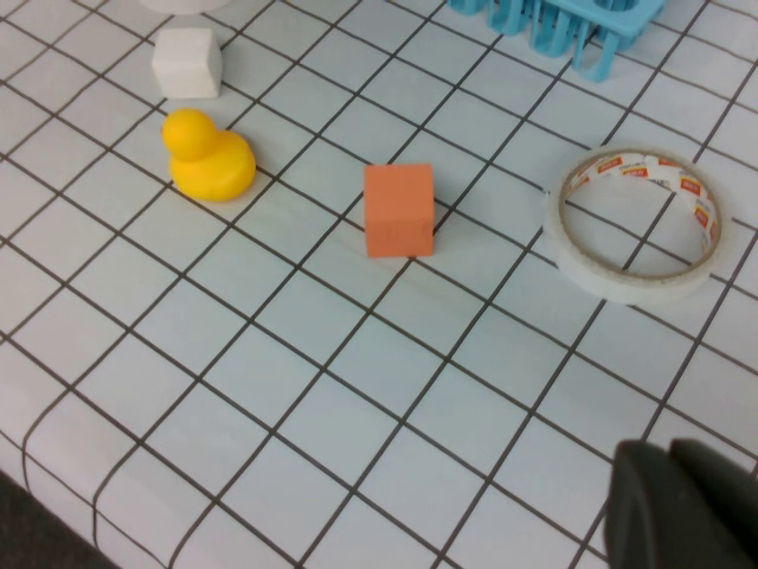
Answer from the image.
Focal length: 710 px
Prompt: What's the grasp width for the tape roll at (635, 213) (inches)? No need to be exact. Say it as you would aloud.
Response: four inches

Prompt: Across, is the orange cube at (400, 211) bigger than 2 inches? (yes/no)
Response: no

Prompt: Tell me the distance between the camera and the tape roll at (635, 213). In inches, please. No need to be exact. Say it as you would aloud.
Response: sixteen inches

